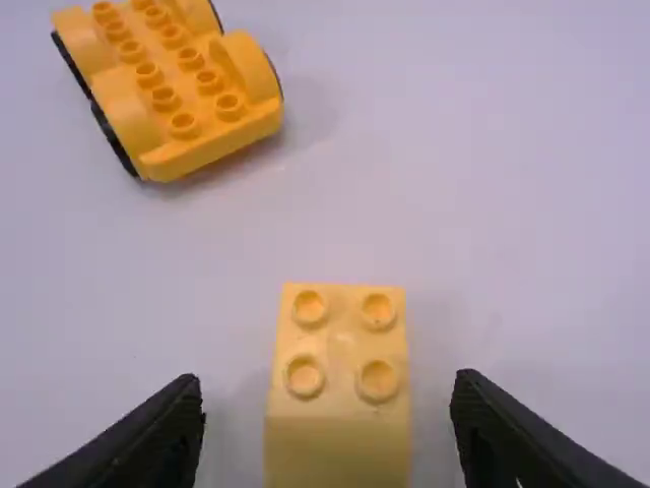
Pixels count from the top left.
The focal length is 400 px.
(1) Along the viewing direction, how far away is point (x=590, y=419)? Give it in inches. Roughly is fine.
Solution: 4 in
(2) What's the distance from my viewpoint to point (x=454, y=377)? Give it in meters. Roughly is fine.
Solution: 0.11 m
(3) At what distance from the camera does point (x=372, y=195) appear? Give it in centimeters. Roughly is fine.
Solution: 15 cm
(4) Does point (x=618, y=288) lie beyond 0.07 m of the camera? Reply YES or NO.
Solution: YES
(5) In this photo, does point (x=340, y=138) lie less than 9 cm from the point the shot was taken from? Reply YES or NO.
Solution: NO
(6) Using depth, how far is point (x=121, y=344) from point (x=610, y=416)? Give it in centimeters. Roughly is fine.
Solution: 14 cm
